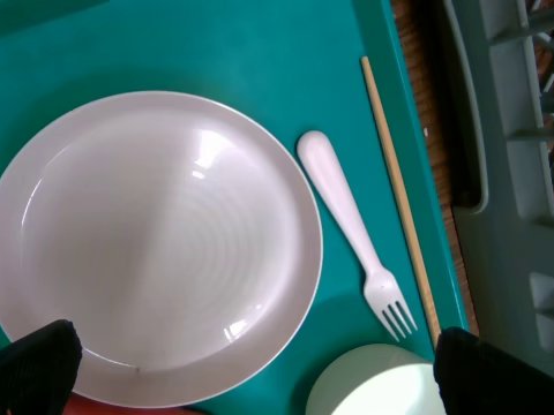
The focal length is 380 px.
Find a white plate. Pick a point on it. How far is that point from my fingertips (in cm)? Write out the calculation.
Where the fingertips would meet: at (254, 341), depth ≈ 9.5 cm
White plate: at (150, 243), depth ≈ 22.5 cm
Ahead = object depth - fingertip depth = 22.5 - 9.5 = 13.0 cm
Right of the fingertips ≈ -6.3 cm
Down from the fingertips ≈ -1.3 cm
Distance = √(ahead² + right² + down²) = √(13.0² + (-6.3)² + (-1.3)²) = 14.5 cm
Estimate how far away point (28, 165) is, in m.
0.194
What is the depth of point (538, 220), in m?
0.210
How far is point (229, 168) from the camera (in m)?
0.224
